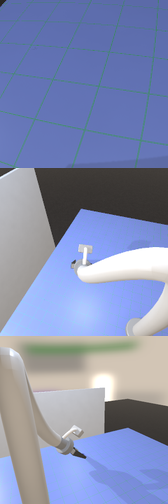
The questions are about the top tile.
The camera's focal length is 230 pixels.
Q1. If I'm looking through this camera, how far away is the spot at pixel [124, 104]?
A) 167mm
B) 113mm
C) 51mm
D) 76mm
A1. A)

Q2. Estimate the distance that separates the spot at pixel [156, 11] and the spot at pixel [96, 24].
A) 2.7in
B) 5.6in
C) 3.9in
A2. A)

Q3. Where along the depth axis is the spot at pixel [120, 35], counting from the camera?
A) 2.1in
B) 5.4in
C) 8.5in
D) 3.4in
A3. C)

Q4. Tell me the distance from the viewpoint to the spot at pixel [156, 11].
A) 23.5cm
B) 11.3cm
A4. A)

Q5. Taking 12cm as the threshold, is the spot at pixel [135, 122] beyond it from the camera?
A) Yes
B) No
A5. A)

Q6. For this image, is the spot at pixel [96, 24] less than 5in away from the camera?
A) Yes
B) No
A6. B)

